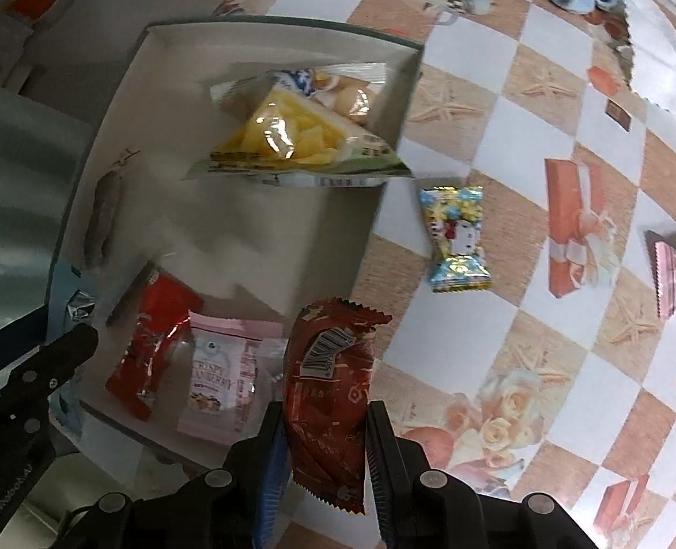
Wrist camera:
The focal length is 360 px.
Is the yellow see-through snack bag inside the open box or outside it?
Inside

What is the depth value of the small red packet @ (148, 346) (centimeters)?
21.1

Estimate how far from the lens the surface at (582, 129) is. Report lengths in centimeters.
17.5

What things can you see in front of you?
Snack packets, an open box, a checkered cover, gripper fingers

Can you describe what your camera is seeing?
My gripper is around a reddish-brown wrapped snack at the edge of an open box holding other snack packets, on a checkered surface printed with flowers and starfish.

